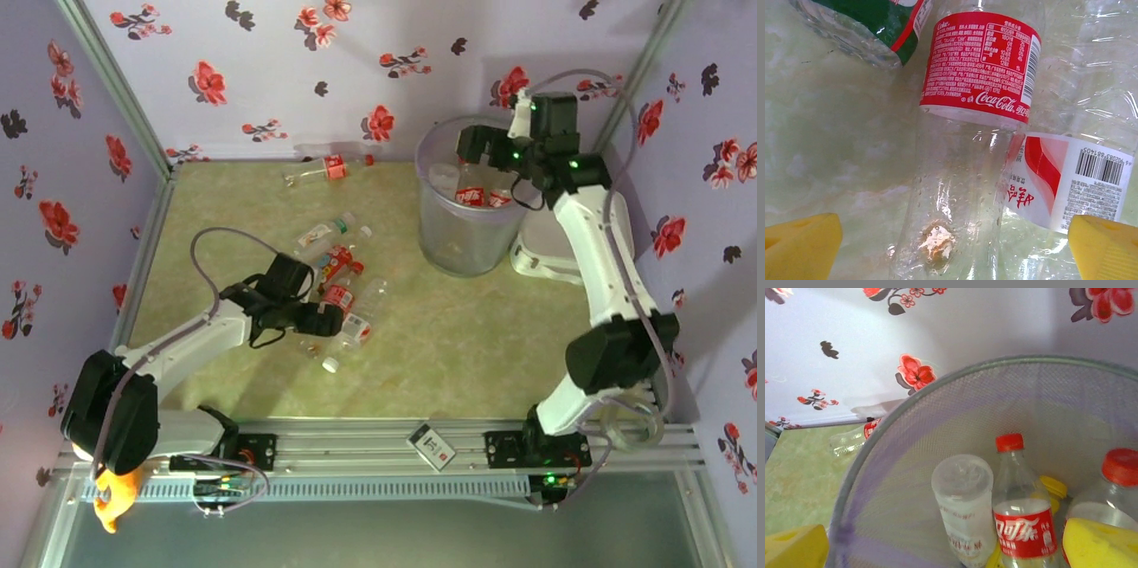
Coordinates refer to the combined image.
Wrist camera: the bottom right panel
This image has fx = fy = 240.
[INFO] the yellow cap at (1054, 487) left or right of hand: Right.
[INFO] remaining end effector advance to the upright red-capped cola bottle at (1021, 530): 11.3cm.
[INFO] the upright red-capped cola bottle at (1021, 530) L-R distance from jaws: Right: 8.0cm.
